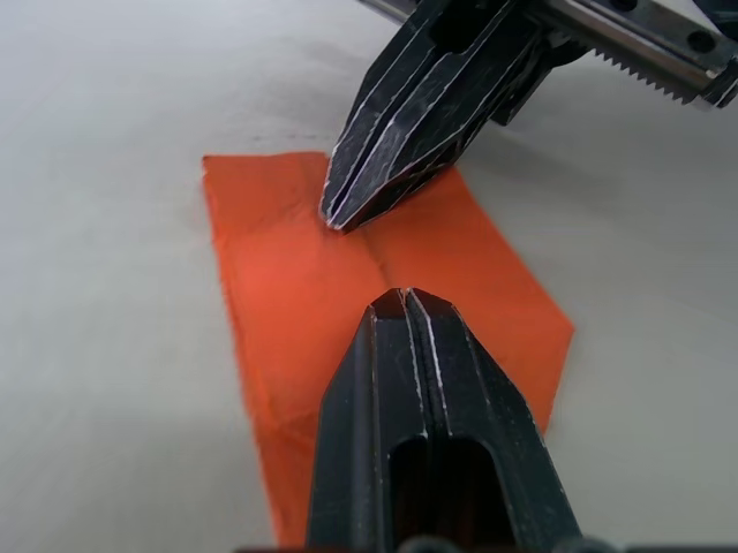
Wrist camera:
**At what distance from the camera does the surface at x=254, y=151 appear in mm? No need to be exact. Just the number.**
141

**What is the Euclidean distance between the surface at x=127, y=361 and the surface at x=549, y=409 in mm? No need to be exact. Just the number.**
92

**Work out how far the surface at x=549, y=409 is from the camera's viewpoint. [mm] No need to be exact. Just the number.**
96

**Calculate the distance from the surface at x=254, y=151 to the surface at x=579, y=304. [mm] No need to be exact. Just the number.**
104

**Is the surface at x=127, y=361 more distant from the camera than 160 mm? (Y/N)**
N.

